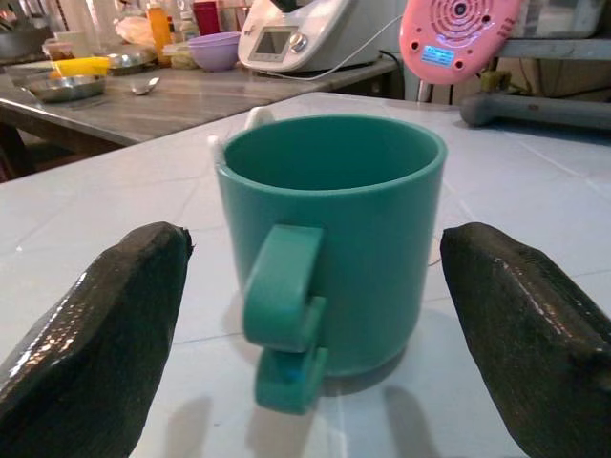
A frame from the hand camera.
farther object (pixel (262, 82) | pixel (496, 95)) ... pixel (262, 82)
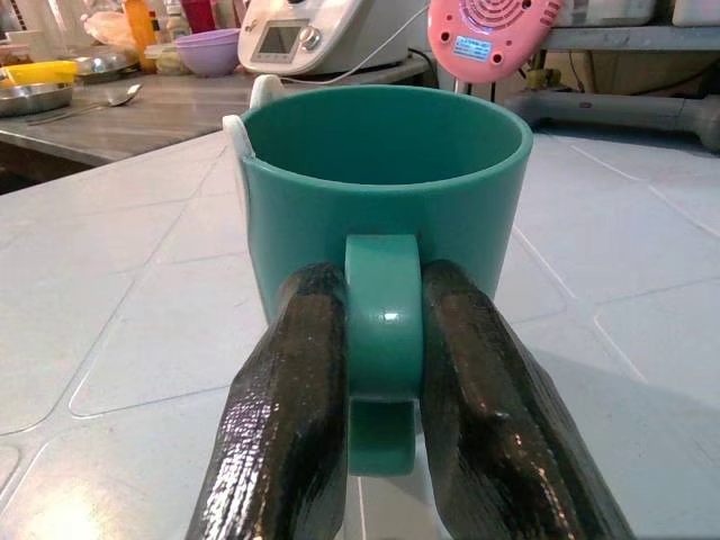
farther object (pixel (306, 362) | pixel (295, 119)) ... pixel (295, 119)
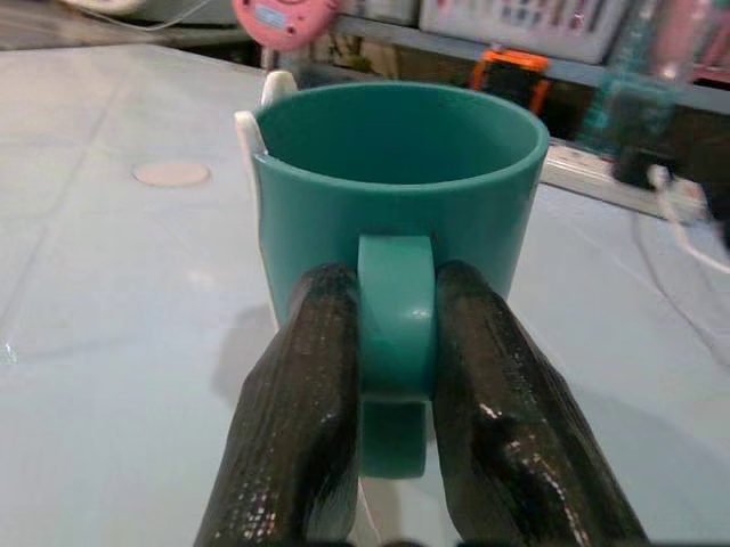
farther object (pixel (113, 295) | pixel (578, 170)) ... pixel (578, 170)
